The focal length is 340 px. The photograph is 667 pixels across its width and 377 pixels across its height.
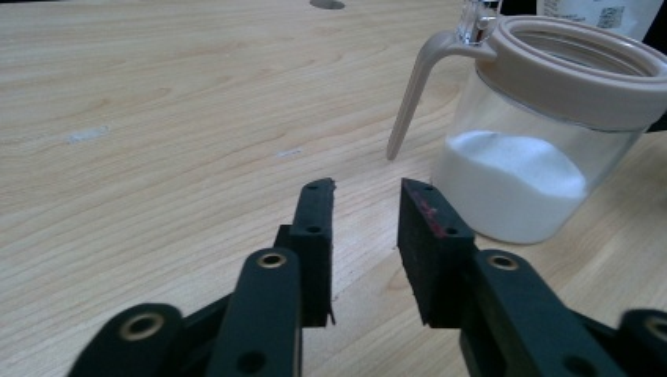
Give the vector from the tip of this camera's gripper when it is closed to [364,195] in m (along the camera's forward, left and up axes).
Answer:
(0.087, -0.008, 0.004)

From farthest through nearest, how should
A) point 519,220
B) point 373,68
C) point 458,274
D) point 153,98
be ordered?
point 373,68, point 153,98, point 519,220, point 458,274

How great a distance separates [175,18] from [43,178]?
0.261 meters

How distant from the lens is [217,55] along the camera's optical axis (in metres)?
0.315

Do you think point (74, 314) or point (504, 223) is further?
point (504, 223)

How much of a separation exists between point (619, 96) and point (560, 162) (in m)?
0.034

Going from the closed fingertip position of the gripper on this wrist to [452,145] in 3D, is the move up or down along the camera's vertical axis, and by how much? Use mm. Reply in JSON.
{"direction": "up", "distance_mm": 31}

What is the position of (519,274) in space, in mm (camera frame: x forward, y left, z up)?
(65, -35, -16)

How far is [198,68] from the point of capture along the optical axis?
293 mm

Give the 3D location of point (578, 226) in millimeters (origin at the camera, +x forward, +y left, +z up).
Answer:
(199, -144, -22)

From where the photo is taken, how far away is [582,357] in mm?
47

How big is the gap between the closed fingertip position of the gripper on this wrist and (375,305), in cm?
5.8

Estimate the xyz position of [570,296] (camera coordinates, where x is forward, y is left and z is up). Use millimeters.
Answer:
(165, -115, -52)

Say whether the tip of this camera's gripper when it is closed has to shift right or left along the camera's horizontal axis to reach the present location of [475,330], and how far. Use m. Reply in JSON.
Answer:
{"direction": "right", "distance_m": 0.019}

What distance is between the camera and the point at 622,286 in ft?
0.564

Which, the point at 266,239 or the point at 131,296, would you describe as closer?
the point at 131,296

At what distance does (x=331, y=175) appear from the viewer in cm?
21.0

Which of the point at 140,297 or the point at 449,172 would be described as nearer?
the point at 140,297

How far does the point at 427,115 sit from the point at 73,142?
24.6cm

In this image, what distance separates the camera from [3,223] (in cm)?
16.1

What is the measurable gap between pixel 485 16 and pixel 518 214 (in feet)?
0.310

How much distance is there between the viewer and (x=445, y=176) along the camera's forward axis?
192 millimetres

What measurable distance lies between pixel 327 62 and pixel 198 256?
0.237 metres

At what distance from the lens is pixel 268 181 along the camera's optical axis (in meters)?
0.201

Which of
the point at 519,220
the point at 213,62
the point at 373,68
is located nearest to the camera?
the point at 519,220

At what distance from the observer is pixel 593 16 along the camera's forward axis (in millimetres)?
251

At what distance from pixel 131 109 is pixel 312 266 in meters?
0.224
